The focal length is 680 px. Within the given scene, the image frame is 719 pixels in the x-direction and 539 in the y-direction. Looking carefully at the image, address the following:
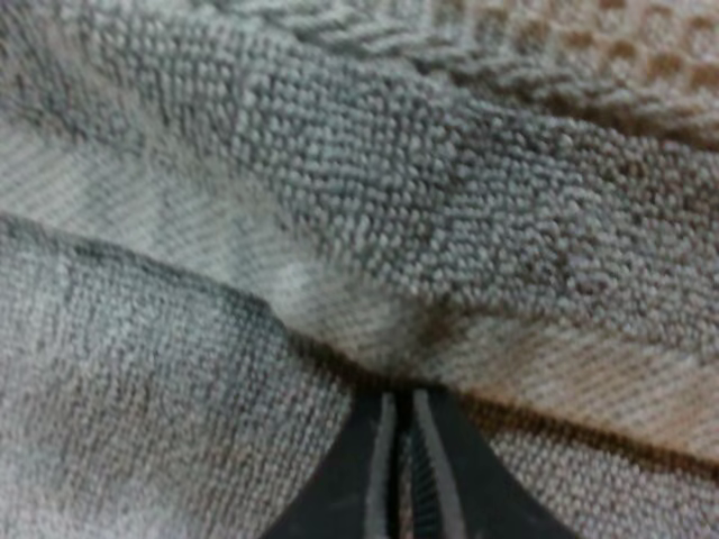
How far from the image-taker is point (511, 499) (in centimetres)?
7.8

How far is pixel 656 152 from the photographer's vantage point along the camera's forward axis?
109 mm

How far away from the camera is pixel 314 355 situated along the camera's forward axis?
5.14 inches

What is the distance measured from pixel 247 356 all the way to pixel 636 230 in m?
0.074

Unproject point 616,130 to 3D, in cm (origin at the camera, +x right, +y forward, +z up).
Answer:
(3.9, 10.8, 2.3)

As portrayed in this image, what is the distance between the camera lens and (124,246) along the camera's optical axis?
0.130m

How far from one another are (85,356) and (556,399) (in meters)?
0.089

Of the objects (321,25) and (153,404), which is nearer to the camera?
(321,25)

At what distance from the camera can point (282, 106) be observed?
0.108 meters

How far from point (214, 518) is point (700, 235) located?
102 millimetres

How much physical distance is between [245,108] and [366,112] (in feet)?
0.063

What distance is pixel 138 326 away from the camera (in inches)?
5.27

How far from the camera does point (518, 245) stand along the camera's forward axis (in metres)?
0.112

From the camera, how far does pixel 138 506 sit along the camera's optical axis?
5.45 inches

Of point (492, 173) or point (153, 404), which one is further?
point (153, 404)

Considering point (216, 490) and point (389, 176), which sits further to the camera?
point (216, 490)

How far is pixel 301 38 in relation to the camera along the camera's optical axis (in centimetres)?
10.6

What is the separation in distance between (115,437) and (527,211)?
9.2cm

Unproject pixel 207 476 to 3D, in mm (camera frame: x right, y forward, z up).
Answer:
(-32, 137, -39)

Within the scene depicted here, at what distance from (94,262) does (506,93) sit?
0.272 feet

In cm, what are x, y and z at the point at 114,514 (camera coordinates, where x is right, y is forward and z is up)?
(-5.1, 13.9, -4.7)
